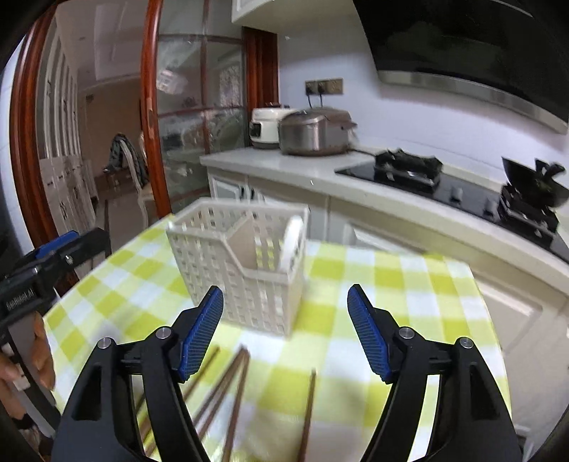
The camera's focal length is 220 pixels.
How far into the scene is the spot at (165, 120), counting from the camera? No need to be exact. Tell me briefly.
Somewhere near 942 millimeters.
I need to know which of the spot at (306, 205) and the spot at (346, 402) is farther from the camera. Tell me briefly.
The spot at (306, 205) is further.
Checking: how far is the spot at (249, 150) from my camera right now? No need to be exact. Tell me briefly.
I'd say 1143 millimeters.
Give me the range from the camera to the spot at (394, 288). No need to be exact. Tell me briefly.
I'd estimate 331 millimeters.
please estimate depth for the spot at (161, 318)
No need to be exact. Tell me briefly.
Maybe 279 millimeters.
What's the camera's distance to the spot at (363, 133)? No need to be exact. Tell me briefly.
Depth: 985 millimeters.
